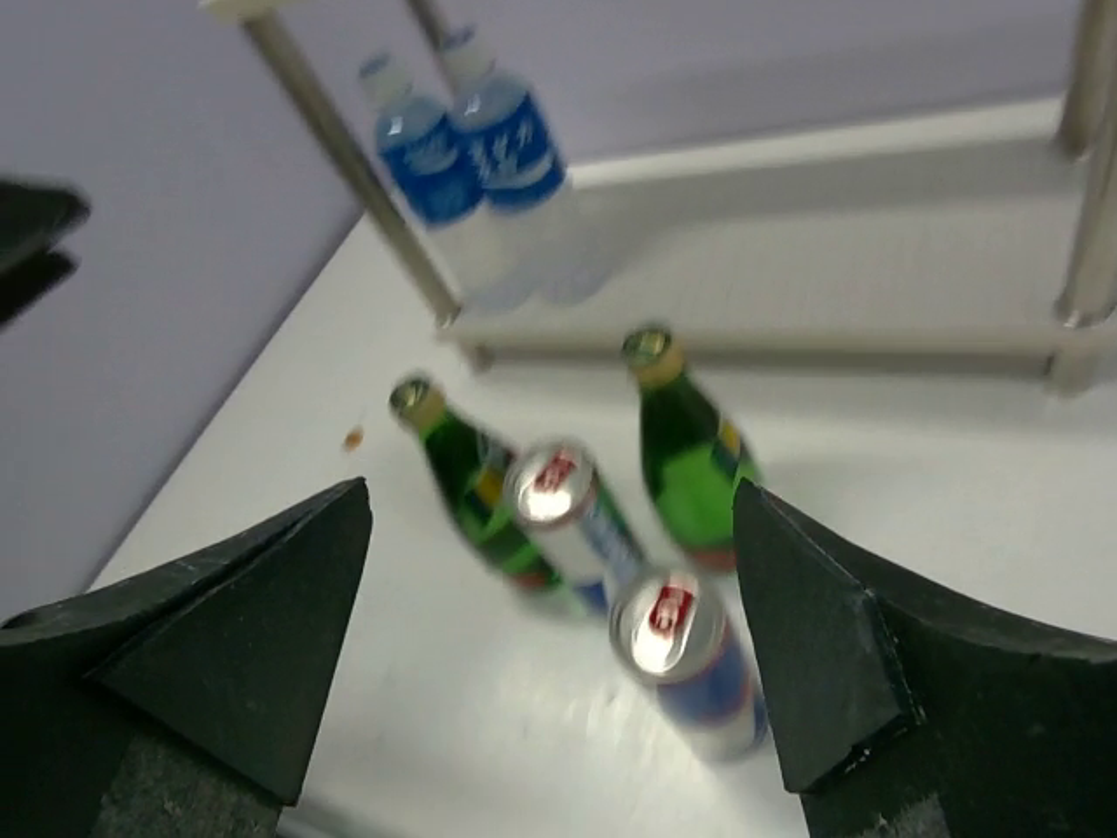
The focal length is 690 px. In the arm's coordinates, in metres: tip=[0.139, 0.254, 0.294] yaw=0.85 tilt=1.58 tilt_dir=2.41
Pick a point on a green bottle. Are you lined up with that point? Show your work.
Green bottle: pixel (695, 458)
Where the gripper would land if lowered straight down: (761, 789)
Offset right in the image ≈ 0.006 m (measured in the arm's xy plane; from this camera angle, the point appears left of the landing spot)
Offset up in the image ≈ 0.134 m
Image right, in the arm's axes = (cos(yaw), sin(yaw)) = (cos(0.85), sin(0.85)) = (0.660, 0.751)
Image up, in the arm's axes = (-sin(yaw), cos(yaw)) = (-0.751, 0.660)
Move = offset right × image right + offset up × image up = 0.006 × (0.660, 0.751) + 0.134 × (-0.751, 0.660) = (-0.097, 0.093) m
New position = tip + move = (0.139, 0.254) + (-0.097, 0.093) = (0.042, 0.347) m
Length of the move = √((-0.097)² + 0.093²) = 0.134 m
Lined up (within 0.02 m)? 0.134 ≥ 0.02, so no
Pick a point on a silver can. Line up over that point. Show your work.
Silver can: pixel (555, 496)
Where the gripper would land if lowered straight down: (761, 789)
Offset right in the image ≈ -0.065 m
Offset up in the image ≈ 0.115 m
Image right, in the arm's axes = (cos(yaw), sin(yaw)) = (cos(0.85), sin(0.85)) = (0.660, 0.751)
Image up, in the arm's axes = (-sin(yaw), cos(yaw)) = (-0.751, 0.660)
Move = offset right × image right + offset up × image up = -0.065 × (0.660, 0.751) + 0.115 × (-0.751, 0.660) = (-0.129, 0.027) m
New position = tip + move = (0.139, 0.254) + (-0.129, 0.027) = (0.010, 0.281) m
Length of the move = √((-0.129)² + 0.027²) = 0.132 m
Lined up to begin with (within 0.02 m)? 0.132 ≥ 0.02, so no
